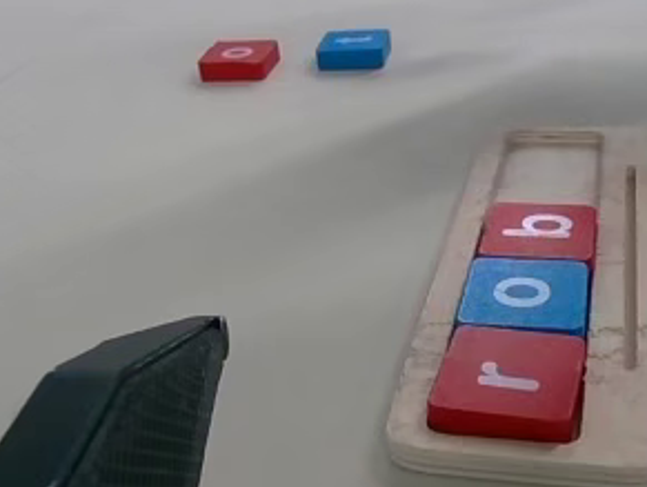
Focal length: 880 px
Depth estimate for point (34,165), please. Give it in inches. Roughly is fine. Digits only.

14

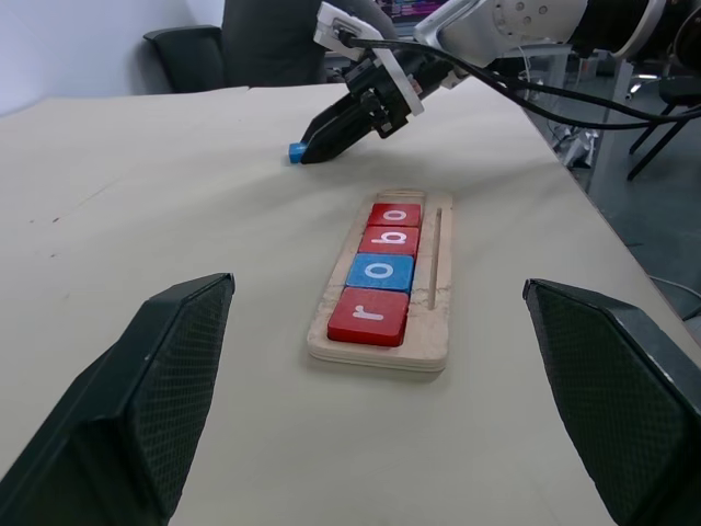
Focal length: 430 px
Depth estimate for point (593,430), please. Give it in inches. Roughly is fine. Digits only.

3

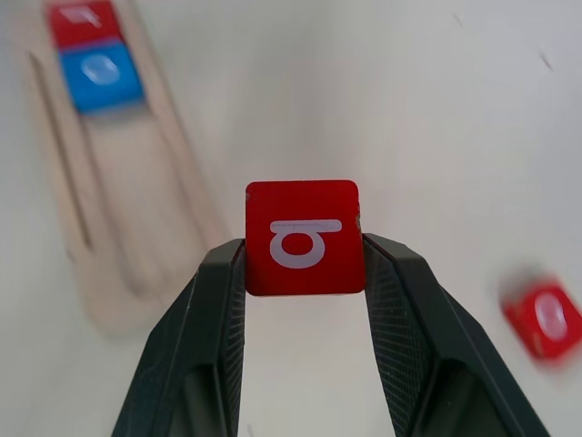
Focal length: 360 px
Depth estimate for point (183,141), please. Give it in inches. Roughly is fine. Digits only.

7

